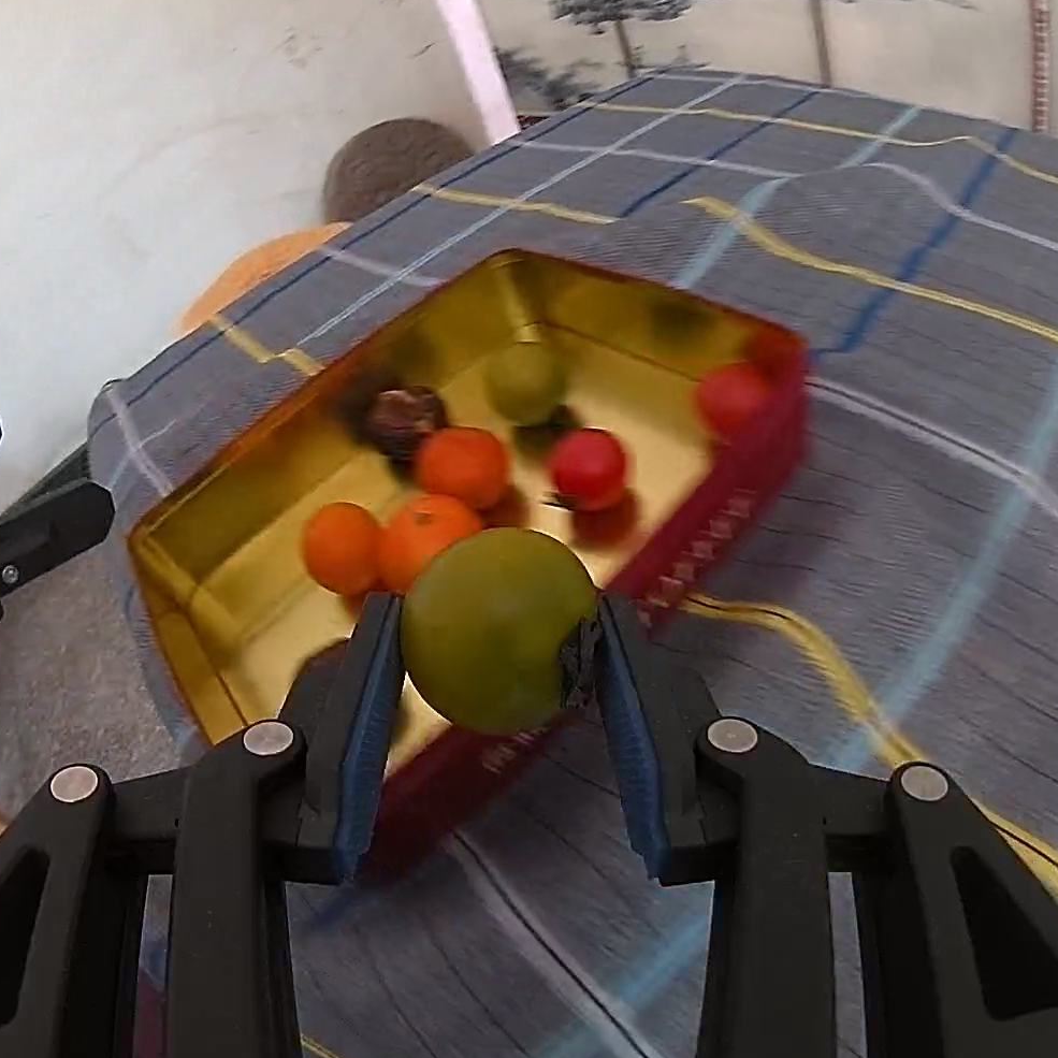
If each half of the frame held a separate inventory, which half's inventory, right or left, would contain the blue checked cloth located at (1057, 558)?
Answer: right
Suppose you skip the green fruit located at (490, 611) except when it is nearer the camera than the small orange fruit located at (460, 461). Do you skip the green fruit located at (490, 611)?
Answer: no
